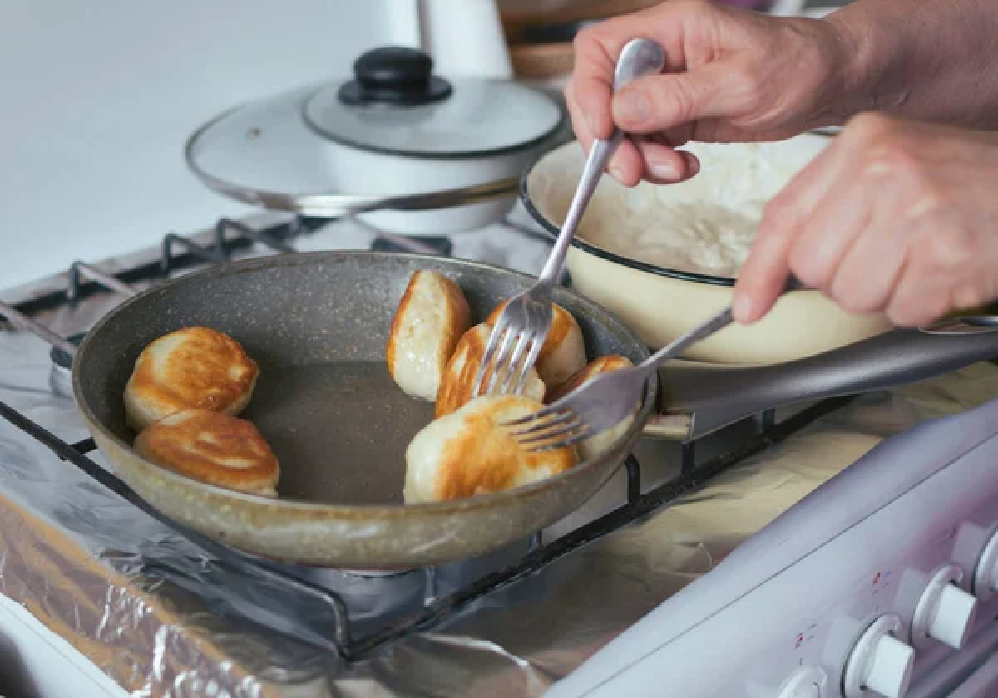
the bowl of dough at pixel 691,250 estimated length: 20.5 cm.
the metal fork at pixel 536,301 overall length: 17.0 cm.
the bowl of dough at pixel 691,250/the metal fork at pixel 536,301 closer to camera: The metal fork.
